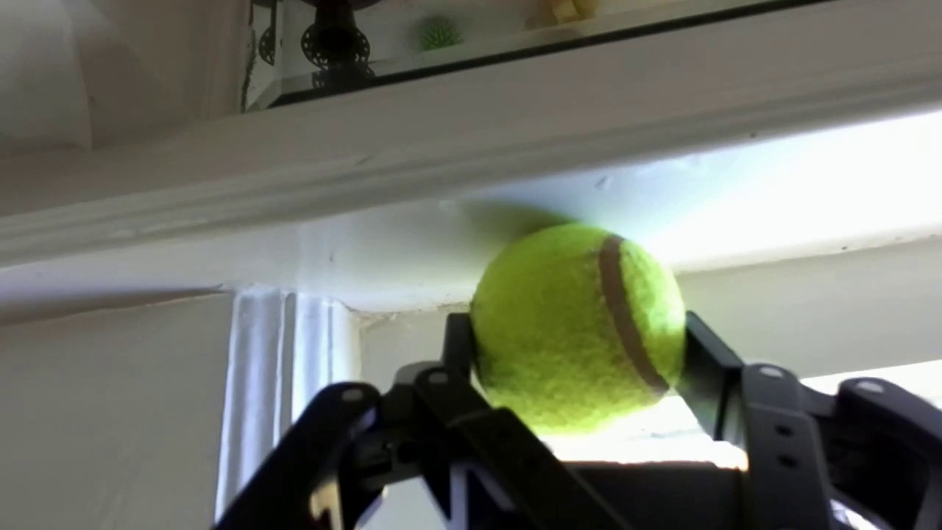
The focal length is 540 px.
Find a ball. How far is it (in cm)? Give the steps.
Pixel: (567, 331)
Opposite edges: (475, 339), (687, 317)
Size in pixels = sqrt((687 - 475)**2 + (339 - 317)**2) = 213 px
Actual size ~ 5.8 cm
Depth = focal length * actual size / size in pixels = 540 * 5.8 / 213 = 14.7 cm
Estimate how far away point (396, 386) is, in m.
0.126
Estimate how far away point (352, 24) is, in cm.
39.6
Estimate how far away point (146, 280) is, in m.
0.177
